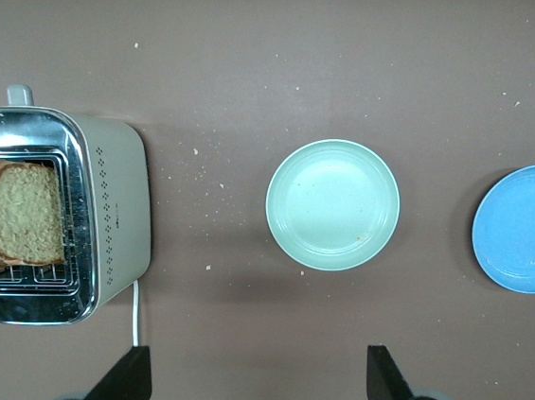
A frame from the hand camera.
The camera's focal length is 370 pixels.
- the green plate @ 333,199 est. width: 8 inches
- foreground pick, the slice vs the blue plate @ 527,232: the slice
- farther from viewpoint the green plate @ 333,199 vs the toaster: the green plate
